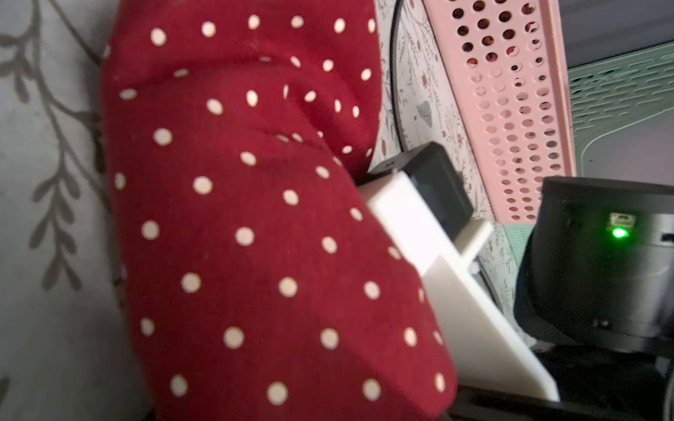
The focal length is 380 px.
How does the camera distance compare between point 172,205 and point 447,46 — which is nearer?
point 172,205

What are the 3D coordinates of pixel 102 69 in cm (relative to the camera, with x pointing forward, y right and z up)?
(7.5, -5.1, 2.8)

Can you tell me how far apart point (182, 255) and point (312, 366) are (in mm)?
31

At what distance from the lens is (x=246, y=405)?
2.58 inches

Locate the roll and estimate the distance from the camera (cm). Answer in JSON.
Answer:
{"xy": [247, 161], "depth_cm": 7.6}

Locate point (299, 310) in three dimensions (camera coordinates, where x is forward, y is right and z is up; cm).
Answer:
(7.1, -0.7, -1.8)

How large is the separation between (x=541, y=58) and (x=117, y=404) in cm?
35.2

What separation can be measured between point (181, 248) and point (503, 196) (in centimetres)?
42.0

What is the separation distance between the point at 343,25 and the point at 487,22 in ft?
0.853

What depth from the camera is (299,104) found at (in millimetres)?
95

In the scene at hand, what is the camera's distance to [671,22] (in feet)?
1.830

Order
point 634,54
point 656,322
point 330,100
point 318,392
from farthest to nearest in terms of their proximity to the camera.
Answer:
1. point 634,54
2. point 656,322
3. point 330,100
4. point 318,392

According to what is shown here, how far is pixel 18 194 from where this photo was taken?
0.068 metres

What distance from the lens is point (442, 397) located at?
0.078m

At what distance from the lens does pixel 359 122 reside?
4.53 inches

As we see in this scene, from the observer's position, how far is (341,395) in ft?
0.230

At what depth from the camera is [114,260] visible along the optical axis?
84 mm

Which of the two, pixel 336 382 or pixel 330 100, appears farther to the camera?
pixel 330 100
